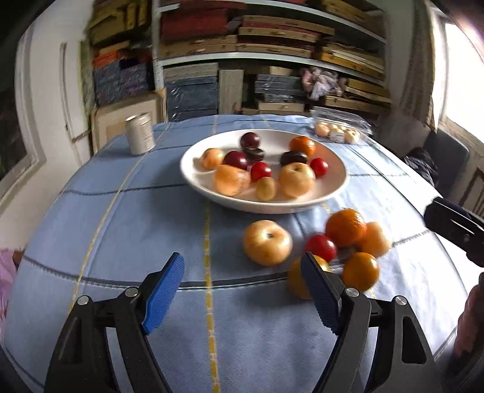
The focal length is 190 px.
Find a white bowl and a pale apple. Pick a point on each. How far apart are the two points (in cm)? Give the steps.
White bowl: pixel (340, 184), depth ~ 22.5 cm
Pale apple: pixel (268, 242), depth ~ 16.0 cm
Difference across the image ~ 12.5 cm
Depth difference = 22.5 - 16.0 = 6.5 cm
Distance = sqrt(difference across the image**2 + depth difference**2) = sqrt(12.5**2 + 6.5**2) = 14.1 cm
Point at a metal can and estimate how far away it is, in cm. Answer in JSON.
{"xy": [140, 134], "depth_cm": 34.3}
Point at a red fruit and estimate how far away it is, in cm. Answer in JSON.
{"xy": [321, 246], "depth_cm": 15.7}
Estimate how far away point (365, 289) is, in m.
0.126
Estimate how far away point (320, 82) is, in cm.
103.5
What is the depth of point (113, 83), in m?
0.961
